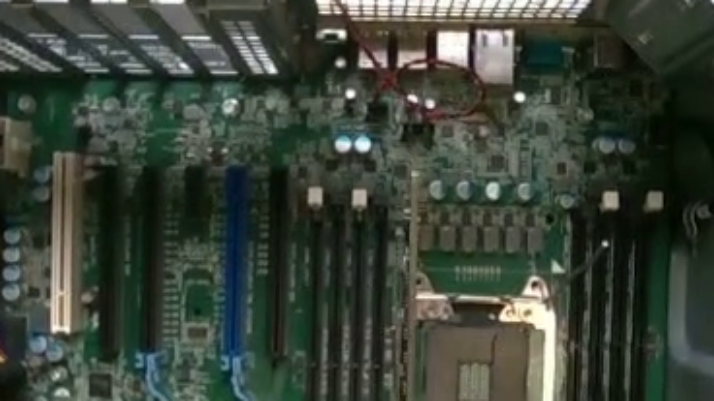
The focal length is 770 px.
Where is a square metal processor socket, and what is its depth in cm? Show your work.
Pixel: (476, 367)
Edges: (425, 383), (527, 385)
Apparent size = sqrt((527 - 425)^2 + (385 - 383)^2) = 102 px
Real size: about 5.0 cm
Distance = focal length * real size / apparent size = 770 * 5.0 / 102 = 37.7 cm
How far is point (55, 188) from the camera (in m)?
0.362
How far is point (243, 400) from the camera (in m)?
0.360
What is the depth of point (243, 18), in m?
0.273
